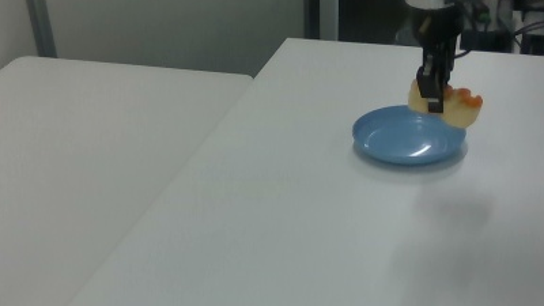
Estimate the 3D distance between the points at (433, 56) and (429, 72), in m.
0.026
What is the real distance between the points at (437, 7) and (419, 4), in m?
0.024
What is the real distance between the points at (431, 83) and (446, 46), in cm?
7.0
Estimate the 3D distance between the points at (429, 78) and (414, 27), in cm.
7.5
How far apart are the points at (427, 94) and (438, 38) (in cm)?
9.0
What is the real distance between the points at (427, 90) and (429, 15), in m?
0.112
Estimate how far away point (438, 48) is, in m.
1.185
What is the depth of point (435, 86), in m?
1.200
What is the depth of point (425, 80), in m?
1.194
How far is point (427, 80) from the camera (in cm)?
119.2
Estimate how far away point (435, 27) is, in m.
1.159
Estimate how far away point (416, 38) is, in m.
1.187
